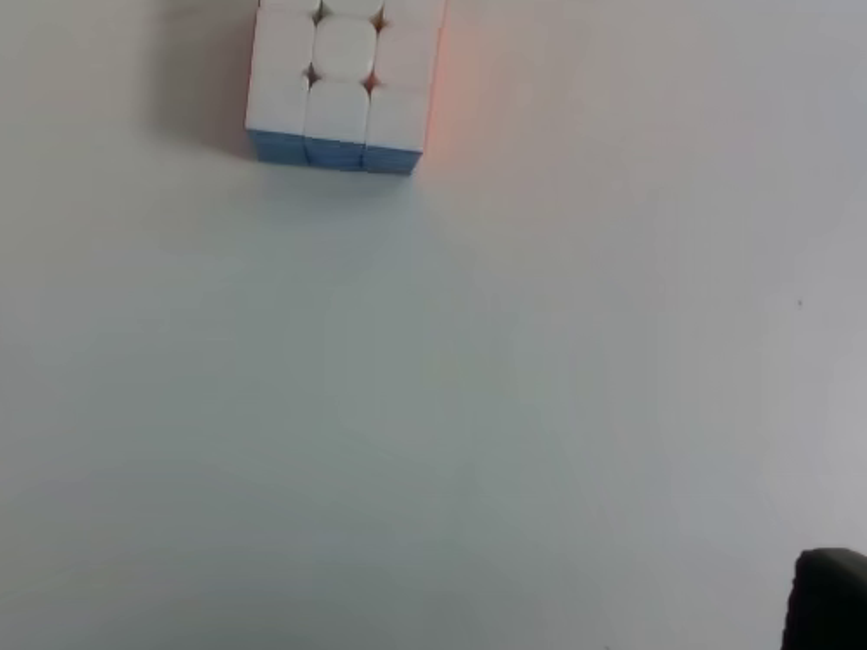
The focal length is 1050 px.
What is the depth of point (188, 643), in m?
0.387
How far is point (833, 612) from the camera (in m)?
0.108
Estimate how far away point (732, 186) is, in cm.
37.7
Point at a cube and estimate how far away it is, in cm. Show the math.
Position in the image: (340, 75)
Edges: (251, 61), (432, 78)
Span in pixels = sqrt((432 - 251)^2 + (78 - 61)^2) = 182 px
Physical span: about 5.5 cm
Depth = focal length * physical span / span in pixels = 1050 * 5.5 / 182 = 31.7 cm
